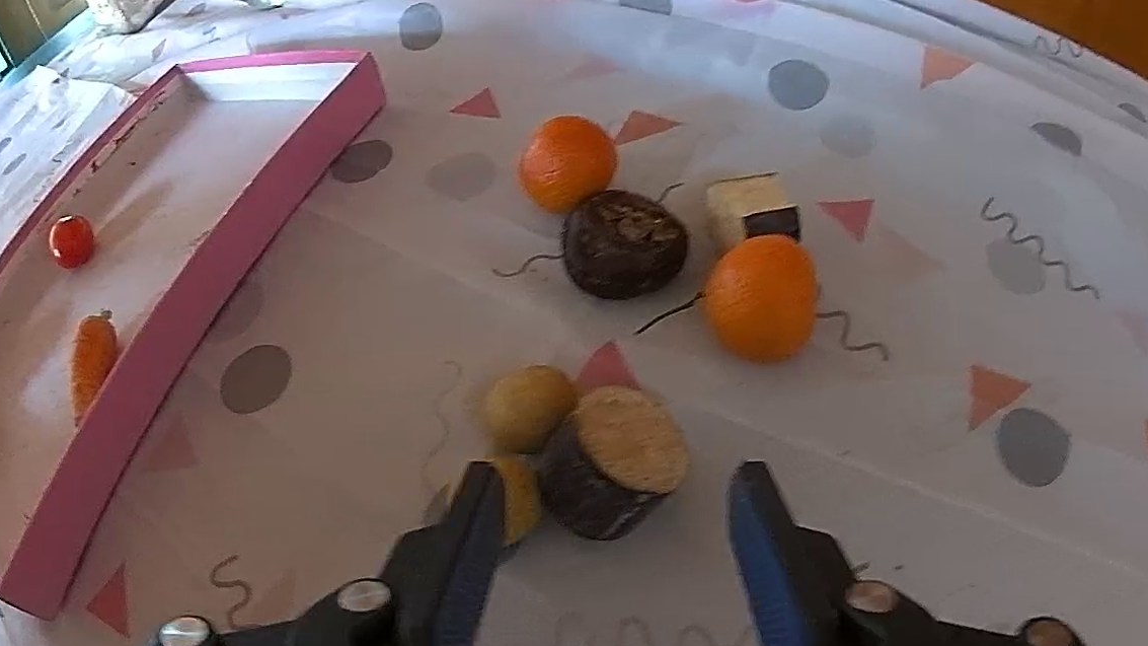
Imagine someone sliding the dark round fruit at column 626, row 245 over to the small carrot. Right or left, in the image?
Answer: Left
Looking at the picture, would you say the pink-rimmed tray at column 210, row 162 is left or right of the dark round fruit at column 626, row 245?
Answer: Left
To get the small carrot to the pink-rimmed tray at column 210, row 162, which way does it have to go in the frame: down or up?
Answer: Up
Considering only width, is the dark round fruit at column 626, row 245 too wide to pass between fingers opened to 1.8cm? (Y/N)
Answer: Y
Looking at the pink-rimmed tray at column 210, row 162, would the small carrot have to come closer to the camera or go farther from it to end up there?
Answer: Farther
